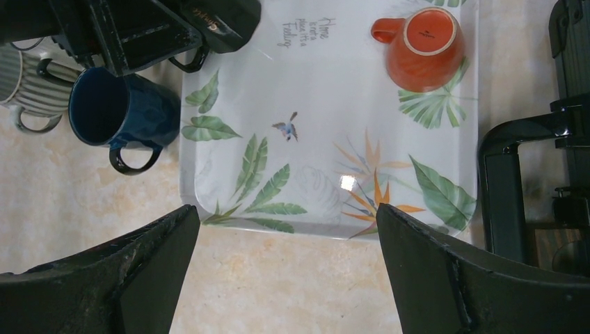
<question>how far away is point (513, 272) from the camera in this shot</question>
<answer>Roughly 69mm from the viewpoint.</answer>
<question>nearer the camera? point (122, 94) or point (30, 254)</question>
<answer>Should be point (122, 94).</answer>
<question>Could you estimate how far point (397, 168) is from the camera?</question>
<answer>Around 284mm.</answer>
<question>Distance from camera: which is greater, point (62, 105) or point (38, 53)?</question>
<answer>Point (62, 105) is the more distant one.</answer>
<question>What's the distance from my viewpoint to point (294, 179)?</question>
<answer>I'd estimate 318mm.</answer>
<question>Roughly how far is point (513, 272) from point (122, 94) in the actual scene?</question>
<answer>Looks like 409mm.</answer>
